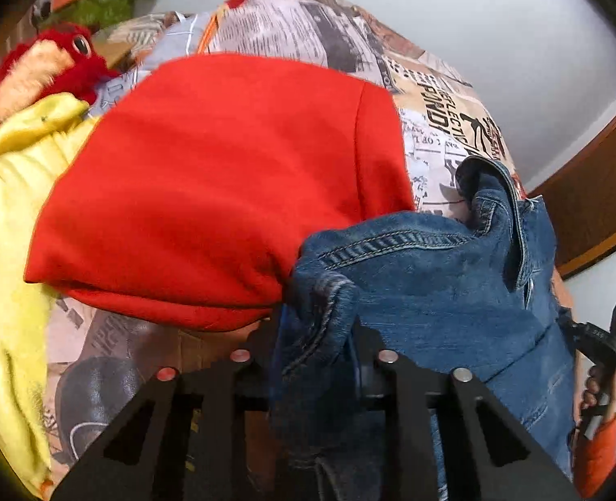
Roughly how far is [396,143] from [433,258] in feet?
0.261

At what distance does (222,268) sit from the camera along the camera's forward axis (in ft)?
0.367

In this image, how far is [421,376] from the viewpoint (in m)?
0.065

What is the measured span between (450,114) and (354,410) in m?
0.449

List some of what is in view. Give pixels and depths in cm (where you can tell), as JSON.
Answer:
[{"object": "yellow garment", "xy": [19, 228]}, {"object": "red plush toy", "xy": [43, 74]}, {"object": "bed", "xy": [443, 119], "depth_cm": 32.5}, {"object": "red garment", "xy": [217, 180], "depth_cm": 11.5}, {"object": "denim jacket", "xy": [435, 285], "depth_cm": 12.7}]

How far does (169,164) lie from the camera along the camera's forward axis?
10.8cm

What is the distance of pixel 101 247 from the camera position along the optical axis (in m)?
0.087

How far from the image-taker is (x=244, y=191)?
4.68 inches

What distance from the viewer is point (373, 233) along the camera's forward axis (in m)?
0.123

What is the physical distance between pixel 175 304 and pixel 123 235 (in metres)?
0.045

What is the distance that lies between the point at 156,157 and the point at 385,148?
0.448ft

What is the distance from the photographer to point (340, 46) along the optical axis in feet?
0.948

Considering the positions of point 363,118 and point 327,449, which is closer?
point 327,449

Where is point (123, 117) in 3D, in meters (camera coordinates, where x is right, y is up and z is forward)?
(-0.129, 0.091, 0.118)

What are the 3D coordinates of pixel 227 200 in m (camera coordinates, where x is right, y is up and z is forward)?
(-0.037, 0.023, 0.108)

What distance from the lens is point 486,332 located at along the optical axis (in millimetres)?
127

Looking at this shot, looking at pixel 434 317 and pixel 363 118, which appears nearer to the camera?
pixel 434 317

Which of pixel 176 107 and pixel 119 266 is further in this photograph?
pixel 176 107
